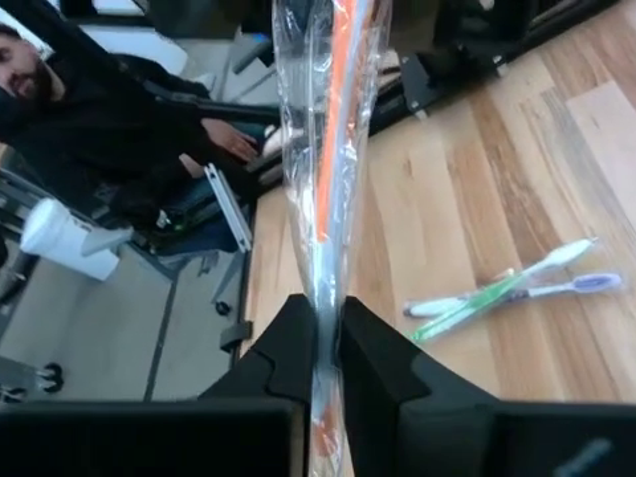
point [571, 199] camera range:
42 cm
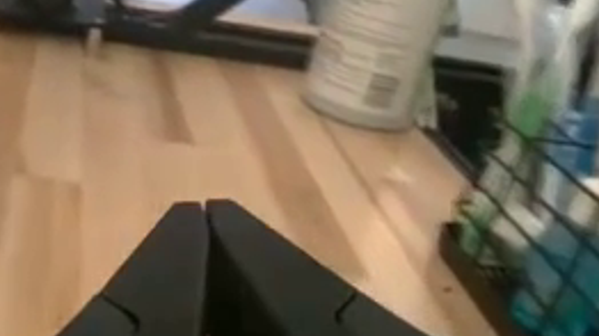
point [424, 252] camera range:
52 cm
